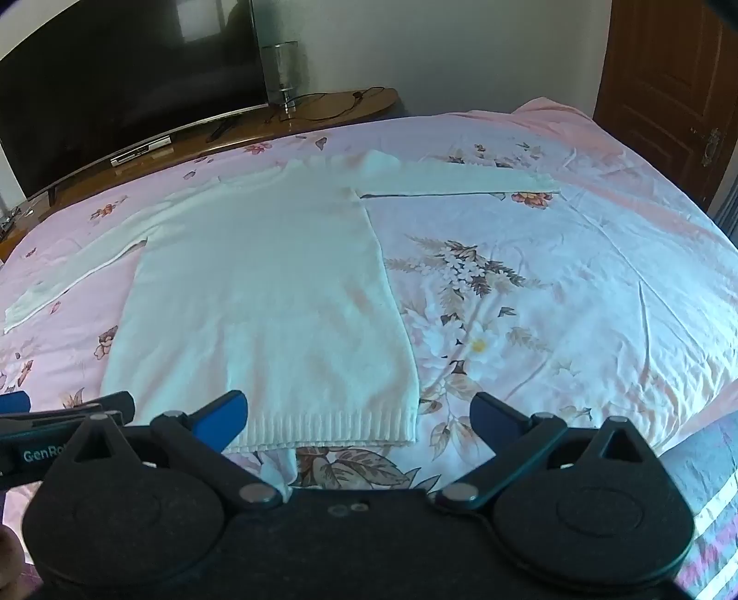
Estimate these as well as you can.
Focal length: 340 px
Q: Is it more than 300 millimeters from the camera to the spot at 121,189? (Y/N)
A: Y
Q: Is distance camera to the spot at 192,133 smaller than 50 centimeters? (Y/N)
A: N
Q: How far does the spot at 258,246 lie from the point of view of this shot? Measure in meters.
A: 0.448
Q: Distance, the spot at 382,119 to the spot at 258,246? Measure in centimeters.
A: 92.9
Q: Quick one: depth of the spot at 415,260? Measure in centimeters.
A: 42.0
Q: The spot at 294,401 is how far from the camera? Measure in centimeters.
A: 29.8
